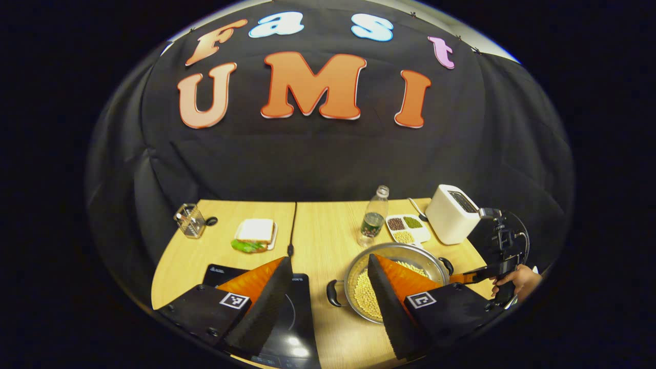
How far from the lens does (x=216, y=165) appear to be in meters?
0.66

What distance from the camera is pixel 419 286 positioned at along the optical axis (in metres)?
0.08

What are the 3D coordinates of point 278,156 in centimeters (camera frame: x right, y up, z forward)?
(-21.2, 14.5, 66.0)

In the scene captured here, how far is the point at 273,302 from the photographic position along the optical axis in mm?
81

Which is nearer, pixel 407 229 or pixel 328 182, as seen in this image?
pixel 407 229

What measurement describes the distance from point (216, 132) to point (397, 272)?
2.613 ft

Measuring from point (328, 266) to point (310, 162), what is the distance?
1.533 ft

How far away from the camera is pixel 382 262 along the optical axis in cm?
12.6

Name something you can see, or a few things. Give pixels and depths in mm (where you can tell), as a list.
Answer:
- small clear container (190, 220)
- black induction cooktop (302, 328)
- pot (366, 292): 300 mm
- plate (273, 239): 487 mm
- wooden table (318, 230): 549 mm

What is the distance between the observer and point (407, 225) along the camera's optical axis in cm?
56.1

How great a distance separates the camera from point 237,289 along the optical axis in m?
0.08

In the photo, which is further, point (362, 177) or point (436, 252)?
point (362, 177)

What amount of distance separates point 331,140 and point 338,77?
0.953 feet

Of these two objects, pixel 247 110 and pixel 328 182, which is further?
pixel 328 182

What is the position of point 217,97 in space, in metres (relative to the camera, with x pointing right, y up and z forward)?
(-0.459, 0.420, 0.466)

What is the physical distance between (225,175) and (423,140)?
96.3cm

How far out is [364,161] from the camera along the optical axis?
694mm

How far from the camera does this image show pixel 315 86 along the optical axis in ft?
1.60
